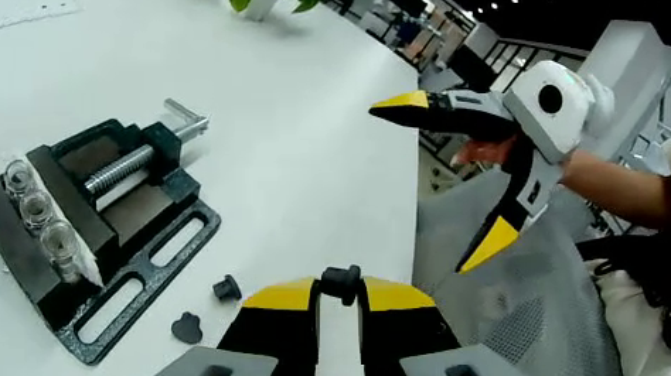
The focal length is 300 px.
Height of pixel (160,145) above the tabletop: 42 mm
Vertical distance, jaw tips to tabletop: 94 mm
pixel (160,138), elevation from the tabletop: 43 mm
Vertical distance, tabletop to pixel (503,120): 178 mm
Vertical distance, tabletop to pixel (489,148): 148 mm
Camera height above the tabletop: 187 mm
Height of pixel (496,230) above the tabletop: 121 mm
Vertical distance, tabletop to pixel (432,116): 143 mm
